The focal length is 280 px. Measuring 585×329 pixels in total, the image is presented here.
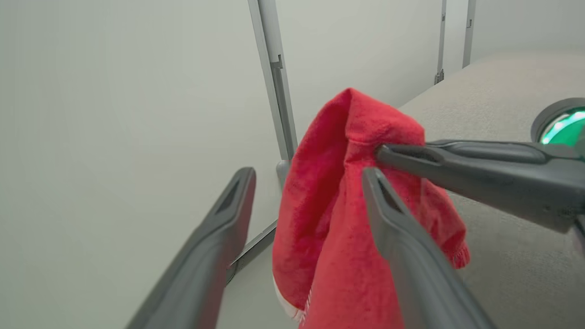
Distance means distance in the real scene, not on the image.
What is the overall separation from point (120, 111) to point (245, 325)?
50.2cm

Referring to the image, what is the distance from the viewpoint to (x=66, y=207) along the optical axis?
445 millimetres

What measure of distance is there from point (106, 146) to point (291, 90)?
424 millimetres

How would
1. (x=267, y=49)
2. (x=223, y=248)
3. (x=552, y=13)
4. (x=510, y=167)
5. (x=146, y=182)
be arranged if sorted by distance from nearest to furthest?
(x=223, y=248), (x=510, y=167), (x=146, y=182), (x=267, y=49), (x=552, y=13)

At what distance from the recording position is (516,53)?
0.83 metres

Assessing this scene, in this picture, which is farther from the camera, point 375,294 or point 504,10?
point 504,10

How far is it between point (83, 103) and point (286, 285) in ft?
1.40

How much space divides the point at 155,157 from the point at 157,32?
0.21 meters

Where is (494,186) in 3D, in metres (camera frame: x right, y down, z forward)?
(0.078, 0.009, 0.101)

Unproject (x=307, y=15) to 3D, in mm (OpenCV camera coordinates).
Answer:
(39, -380, 697)

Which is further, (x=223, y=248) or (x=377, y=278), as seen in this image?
(x=377, y=278)

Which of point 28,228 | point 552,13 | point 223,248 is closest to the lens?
point 223,248

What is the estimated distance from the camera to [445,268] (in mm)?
61

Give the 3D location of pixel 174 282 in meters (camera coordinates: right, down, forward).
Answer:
(-0.026, 0.026, 0.065)

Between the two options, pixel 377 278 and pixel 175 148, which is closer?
pixel 377 278

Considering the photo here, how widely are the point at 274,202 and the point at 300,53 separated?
0.40 meters

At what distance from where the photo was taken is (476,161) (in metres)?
0.11

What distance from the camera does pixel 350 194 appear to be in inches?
4.89

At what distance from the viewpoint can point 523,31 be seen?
3.414ft

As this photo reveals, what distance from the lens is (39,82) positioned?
0.39m

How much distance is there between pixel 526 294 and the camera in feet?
1.03

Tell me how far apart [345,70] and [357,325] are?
0.84 m

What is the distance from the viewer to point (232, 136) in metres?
0.63
